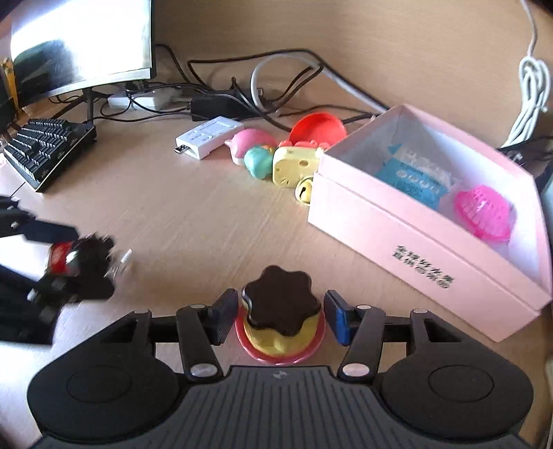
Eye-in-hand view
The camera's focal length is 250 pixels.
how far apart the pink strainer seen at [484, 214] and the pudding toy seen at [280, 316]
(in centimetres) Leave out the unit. 23.6
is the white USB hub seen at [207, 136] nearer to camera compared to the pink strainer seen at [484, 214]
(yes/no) No.
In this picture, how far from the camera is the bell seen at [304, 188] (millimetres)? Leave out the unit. 224
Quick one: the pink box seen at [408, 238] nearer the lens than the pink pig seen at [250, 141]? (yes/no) Yes.
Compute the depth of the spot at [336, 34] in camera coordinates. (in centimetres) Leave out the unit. 25.6
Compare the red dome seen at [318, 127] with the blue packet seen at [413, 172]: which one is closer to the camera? blue packet
